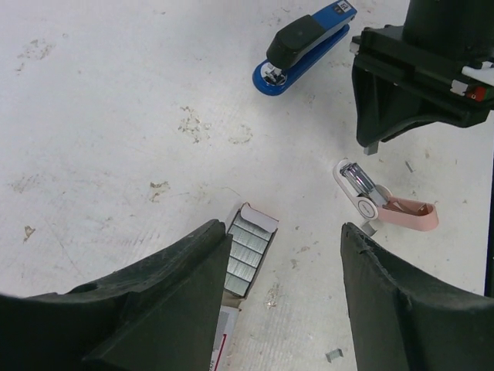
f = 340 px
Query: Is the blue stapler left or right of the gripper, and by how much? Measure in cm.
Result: right by 2 centimetres
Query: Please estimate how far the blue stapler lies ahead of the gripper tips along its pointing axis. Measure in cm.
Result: 23 centimetres
